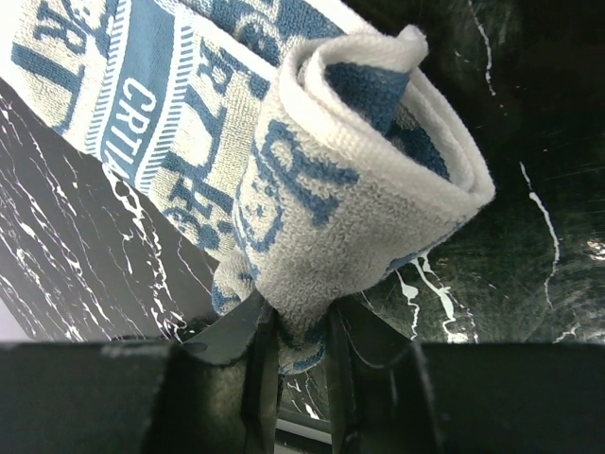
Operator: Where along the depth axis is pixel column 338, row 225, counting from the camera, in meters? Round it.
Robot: around 0.09m
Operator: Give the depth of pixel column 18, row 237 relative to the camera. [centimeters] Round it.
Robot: around 41cm
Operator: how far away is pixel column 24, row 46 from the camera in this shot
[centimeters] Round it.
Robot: around 18cm
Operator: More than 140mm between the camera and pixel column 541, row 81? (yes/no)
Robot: no
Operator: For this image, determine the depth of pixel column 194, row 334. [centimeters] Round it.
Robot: around 28cm
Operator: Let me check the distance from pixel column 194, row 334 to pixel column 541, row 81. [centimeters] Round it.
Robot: around 27cm
